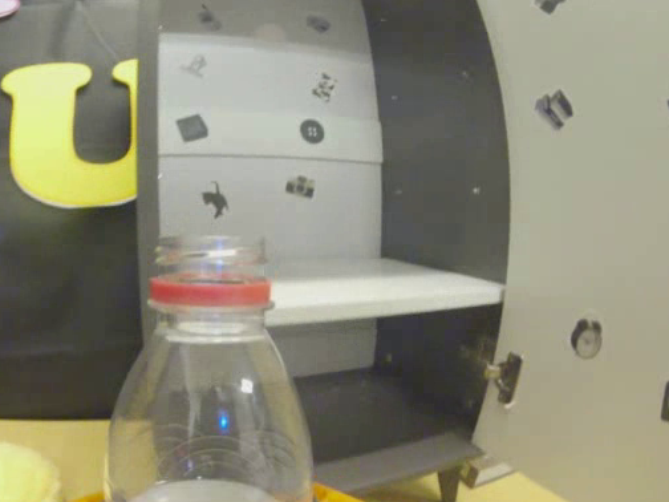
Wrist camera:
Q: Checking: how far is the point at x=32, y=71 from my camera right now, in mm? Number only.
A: 576
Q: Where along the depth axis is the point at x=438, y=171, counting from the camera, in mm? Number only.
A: 572
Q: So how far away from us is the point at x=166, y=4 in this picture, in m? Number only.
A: 0.532
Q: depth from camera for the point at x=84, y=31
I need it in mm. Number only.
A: 631
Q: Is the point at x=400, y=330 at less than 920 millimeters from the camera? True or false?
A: True.
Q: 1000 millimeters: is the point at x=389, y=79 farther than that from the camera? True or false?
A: False.
